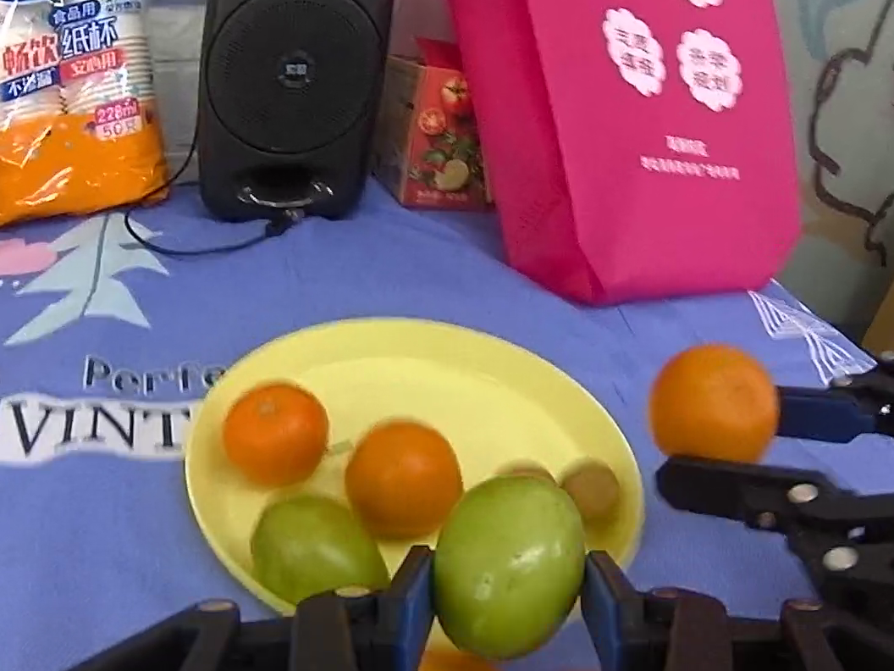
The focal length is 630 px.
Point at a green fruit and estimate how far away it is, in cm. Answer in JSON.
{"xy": [508, 563], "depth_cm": 13.1}
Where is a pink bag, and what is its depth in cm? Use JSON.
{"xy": [621, 71], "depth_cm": 40.5}
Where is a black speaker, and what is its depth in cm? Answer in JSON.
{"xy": [299, 63], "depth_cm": 35.2}
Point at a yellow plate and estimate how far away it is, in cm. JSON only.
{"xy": [400, 368], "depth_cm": 31.3}
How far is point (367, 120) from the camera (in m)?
0.402
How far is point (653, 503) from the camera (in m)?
0.280
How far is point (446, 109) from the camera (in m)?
0.432
